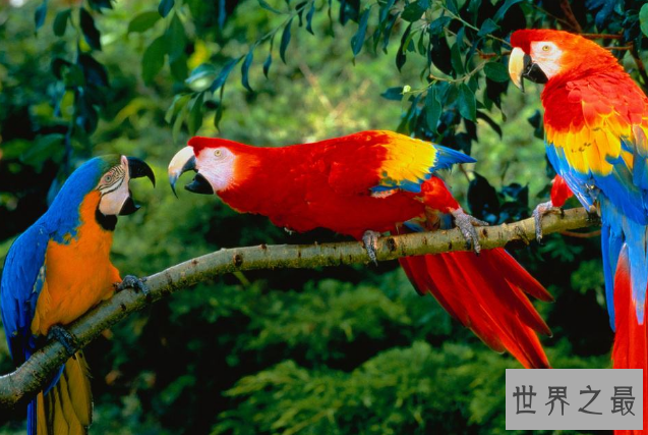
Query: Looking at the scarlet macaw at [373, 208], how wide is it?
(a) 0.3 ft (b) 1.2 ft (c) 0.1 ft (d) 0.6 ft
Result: d
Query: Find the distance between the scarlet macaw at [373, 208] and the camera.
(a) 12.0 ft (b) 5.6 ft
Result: b
